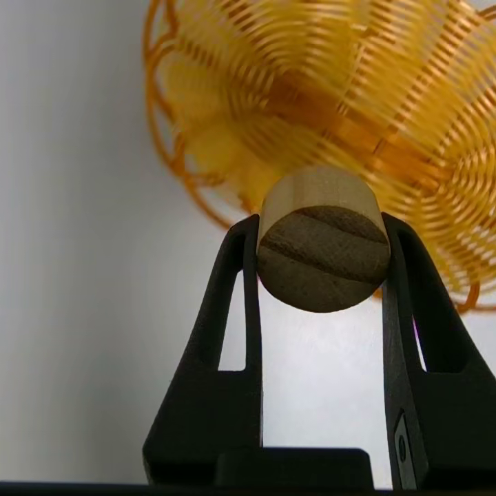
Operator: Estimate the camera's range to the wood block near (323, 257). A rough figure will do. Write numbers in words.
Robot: Ten centimetres.
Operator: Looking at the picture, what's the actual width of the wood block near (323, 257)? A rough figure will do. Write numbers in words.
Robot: Three centimetres.
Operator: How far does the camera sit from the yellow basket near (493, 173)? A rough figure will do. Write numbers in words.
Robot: Eighteen centimetres.
